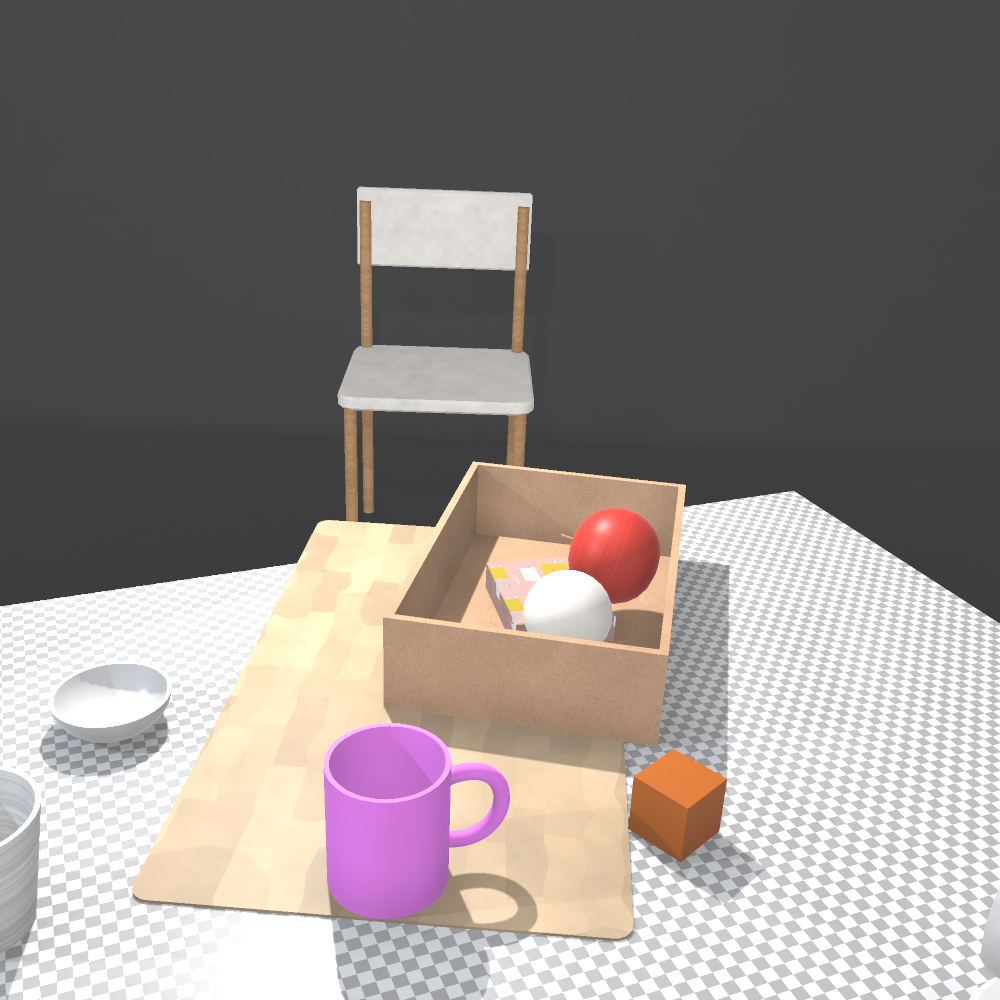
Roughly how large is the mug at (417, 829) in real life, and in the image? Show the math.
Actual size ≈ 10.3 cm
Edge pixels: (417, 727), (417, 912)
Size in the image = 912 - 727 = 185 px
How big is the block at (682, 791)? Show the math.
Actual size ≈ 5.7 cm
Edge pixels: (653, 844), (699, 763)
Size in the image = √((699 - 653)² + (844 - 763)²) = 93 px
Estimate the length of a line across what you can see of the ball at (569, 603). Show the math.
Actual size ≈ 6.2 cm
Edge pixels: (527, 597), (611, 609)
Size in the image = √((611 - 527)² + (609 - 597)²) = 85 px
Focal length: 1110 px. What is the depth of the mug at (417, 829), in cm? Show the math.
Depth = focal length · actual size / size in the image = 1110 · 10.3 / 185 = 61.8 cm
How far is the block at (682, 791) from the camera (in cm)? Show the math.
Depth = focal length · actual size / size in the image = 1110 · 5.7 / 93 = 68.0 cm
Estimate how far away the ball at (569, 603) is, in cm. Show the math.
Depth = focal length · actual size / size in the image = 1110 · 6.2 / 85 = 81.0 cm
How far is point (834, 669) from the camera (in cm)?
88.9
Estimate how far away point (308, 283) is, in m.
3.30
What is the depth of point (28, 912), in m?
0.61
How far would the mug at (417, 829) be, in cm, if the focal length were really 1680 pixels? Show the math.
Depth = focal length · actual size / size in the image = 1680 · 10.3 / 185 = 93.5 cm
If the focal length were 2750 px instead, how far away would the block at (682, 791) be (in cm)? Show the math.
Depth = focal length · actual size / size in the image = 2750 · 5.7 / 93 = 168.5 cm
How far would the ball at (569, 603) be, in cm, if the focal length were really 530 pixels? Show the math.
Depth = focal length · actual size / size in the image = 530 · 6.2 / 85 = 38.7 cm
